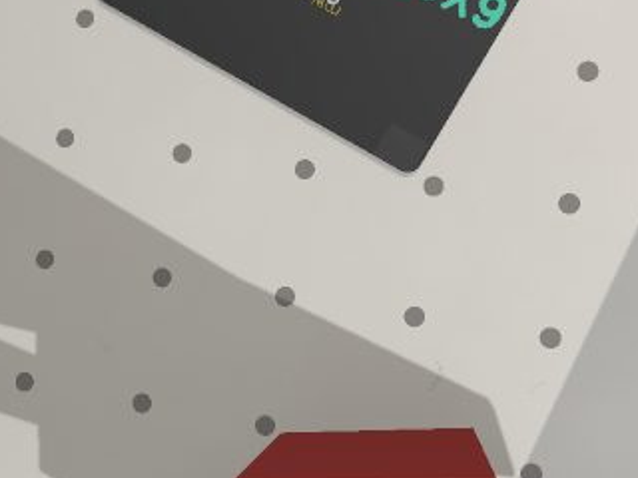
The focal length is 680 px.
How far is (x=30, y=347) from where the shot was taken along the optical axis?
157 millimetres

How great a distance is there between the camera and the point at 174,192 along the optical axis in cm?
15.5

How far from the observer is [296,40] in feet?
0.504

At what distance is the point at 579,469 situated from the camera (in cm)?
13.8

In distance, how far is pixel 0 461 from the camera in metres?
0.155

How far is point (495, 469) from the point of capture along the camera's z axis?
0.140 meters

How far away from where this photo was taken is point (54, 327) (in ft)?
0.513

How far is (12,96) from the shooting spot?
0.533 ft
